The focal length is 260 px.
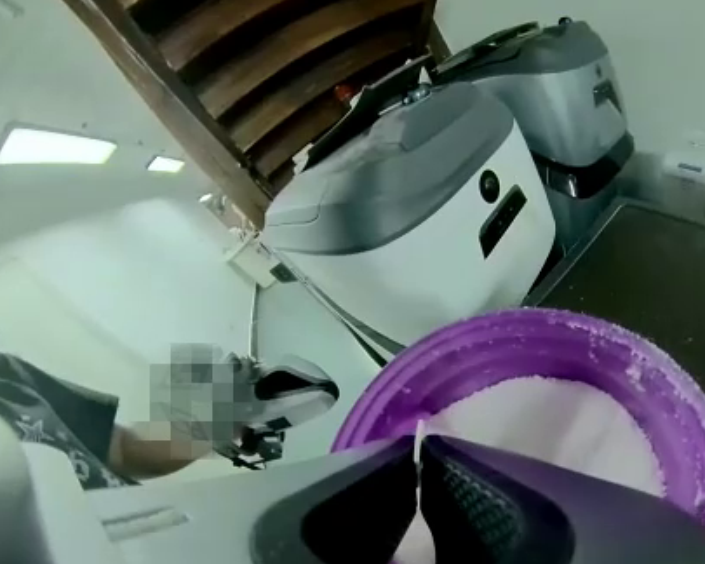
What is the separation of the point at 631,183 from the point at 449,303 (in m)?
0.97

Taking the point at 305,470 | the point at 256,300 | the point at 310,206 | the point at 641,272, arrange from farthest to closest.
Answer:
1. the point at 256,300
2. the point at 310,206
3. the point at 641,272
4. the point at 305,470

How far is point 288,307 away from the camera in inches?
132.82

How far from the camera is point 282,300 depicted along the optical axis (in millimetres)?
3668

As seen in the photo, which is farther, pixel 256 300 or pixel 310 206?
pixel 256 300

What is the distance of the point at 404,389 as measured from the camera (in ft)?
0.45

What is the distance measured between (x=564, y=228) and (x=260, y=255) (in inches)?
170.59

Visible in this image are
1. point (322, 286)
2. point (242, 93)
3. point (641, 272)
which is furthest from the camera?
point (242, 93)

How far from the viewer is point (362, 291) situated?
0.43 metres

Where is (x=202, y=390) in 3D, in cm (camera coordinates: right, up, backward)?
(-16.1, -10.7, -25.8)

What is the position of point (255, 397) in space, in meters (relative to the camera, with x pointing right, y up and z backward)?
(-0.108, -0.119, -0.270)

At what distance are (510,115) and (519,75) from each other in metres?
0.31

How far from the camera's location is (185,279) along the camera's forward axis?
130.29 inches

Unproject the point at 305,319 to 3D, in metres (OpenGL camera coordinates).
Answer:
(-0.497, -0.384, -2.808)

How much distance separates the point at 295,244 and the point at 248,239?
4.23 metres

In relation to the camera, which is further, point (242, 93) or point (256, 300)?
point (256, 300)

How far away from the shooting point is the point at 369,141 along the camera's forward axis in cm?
36.2

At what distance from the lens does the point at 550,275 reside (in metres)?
0.27

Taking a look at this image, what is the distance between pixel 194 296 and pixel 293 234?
11.143 ft

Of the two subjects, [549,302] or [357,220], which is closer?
[549,302]

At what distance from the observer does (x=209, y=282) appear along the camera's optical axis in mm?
3692

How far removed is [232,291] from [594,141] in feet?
14.22

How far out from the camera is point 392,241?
1.146 feet
